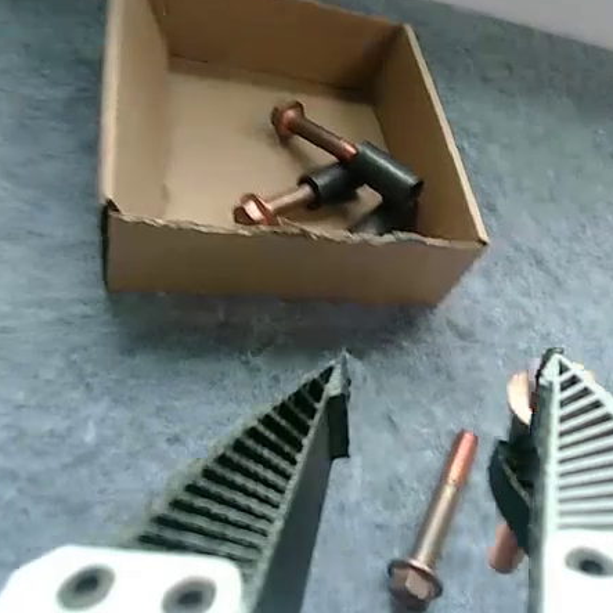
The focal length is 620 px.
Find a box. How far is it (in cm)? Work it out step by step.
Position in the image: (288, 260)
Endpoints: (101, 119), (451, 134)
Size in pixels = √((451 − 101)² + (134 − 119)²) = 350 px
Actual size ≈ 15.4 cm
Distance = focal length × actual size / size in pixels = 620 × 15.4 / 350 = 27.3 cm
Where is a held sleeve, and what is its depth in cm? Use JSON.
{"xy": [508, 475], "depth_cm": 13.8}
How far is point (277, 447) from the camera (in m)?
0.104
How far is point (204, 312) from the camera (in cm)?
25.7
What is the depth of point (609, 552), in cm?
7.2
